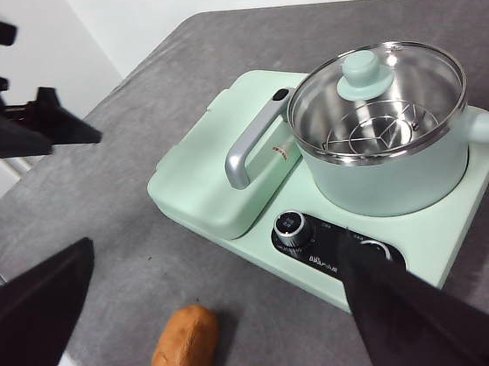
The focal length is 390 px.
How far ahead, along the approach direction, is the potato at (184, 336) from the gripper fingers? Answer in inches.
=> 8.0 inches
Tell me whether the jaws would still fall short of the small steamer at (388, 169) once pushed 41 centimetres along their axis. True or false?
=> False
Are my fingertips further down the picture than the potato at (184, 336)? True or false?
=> False
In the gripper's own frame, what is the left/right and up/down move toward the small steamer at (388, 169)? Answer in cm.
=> 14.4 centimetres to the right / 5.9 centimetres down
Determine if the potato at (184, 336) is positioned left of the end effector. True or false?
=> True
